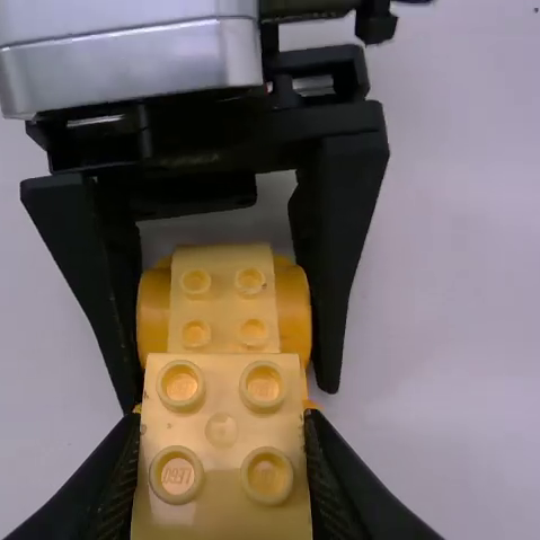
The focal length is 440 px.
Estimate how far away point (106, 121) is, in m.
0.123
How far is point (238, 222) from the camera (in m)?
0.196
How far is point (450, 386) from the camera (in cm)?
15.7
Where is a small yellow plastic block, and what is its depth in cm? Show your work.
Pixel: (222, 463)
Endpoints: (141, 446), (302, 446)
Size in the image = 302 - 141 = 161 px
True size ≈ 3.0 cm
Depth = focal length * true size / size in the image = 440 * 3.0 / 161 = 8.2 cm
